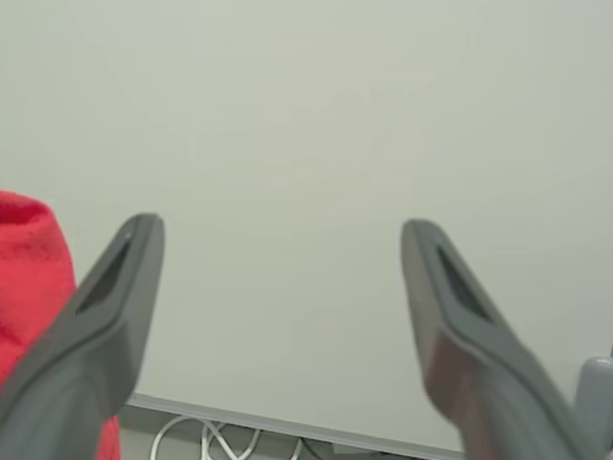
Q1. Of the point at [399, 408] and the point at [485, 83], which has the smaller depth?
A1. point at [485, 83]

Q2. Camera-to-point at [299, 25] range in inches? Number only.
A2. 24.1

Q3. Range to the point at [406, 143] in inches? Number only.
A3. 25.0

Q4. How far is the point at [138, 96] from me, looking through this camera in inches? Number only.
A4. 26.3

